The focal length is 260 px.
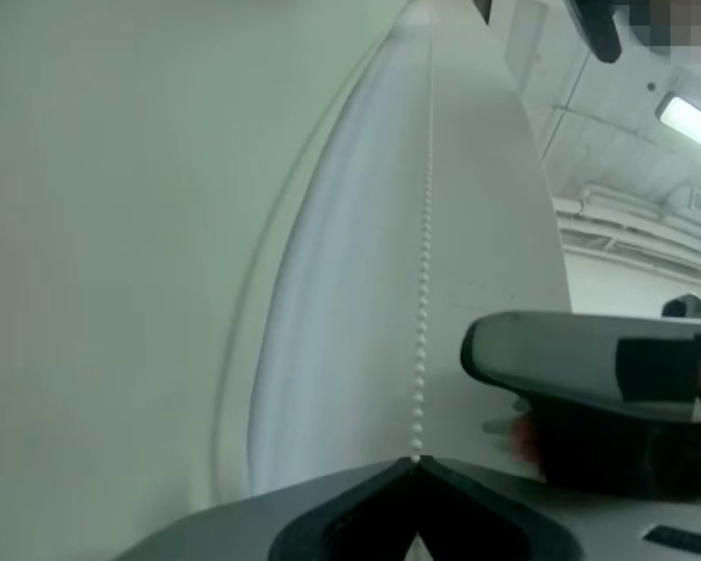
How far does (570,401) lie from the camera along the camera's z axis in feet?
0.171

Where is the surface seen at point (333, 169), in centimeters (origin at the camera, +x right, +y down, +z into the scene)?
(-1.8, -10.5, 24.6)

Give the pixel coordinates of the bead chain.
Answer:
(425, 268)

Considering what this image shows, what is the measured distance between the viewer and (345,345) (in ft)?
0.563

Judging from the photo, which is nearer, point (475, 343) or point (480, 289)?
point (475, 343)

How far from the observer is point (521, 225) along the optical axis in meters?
0.175

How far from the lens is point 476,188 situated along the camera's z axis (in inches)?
7.93

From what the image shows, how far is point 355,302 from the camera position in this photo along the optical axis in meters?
0.184

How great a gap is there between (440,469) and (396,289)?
12.3cm

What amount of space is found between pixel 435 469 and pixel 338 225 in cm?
18.8

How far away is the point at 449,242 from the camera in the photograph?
18.2 centimetres

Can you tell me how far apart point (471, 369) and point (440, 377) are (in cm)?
7.0

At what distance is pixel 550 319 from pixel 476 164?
20.0 centimetres

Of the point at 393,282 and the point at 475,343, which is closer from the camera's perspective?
the point at 475,343

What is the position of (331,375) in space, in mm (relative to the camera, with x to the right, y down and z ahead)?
(-14, 62, 164)

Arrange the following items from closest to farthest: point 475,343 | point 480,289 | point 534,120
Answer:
1. point 475,343
2. point 480,289
3. point 534,120

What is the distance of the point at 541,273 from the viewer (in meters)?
0.154

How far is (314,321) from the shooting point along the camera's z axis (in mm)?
184
